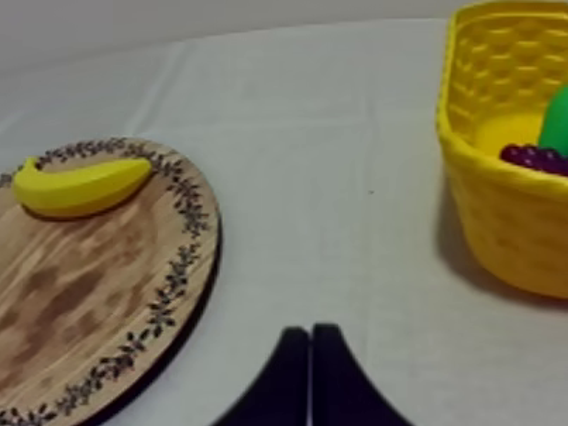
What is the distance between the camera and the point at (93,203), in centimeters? Roughly 41.5cm.
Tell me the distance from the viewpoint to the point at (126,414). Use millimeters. Maybe 291mm.
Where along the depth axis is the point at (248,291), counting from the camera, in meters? That's 0.344m.
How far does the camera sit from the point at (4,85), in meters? 0.663m or so.
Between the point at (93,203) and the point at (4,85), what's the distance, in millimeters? Roughly 378mm in a straight line.
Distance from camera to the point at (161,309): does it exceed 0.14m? yep
